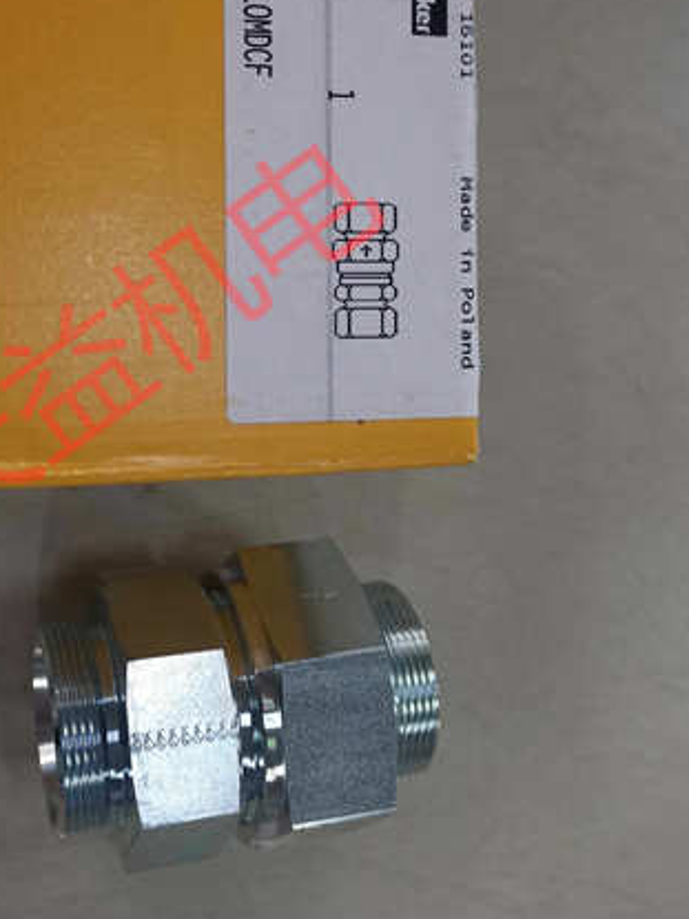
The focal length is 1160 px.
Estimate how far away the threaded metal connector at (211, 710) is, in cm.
30.7
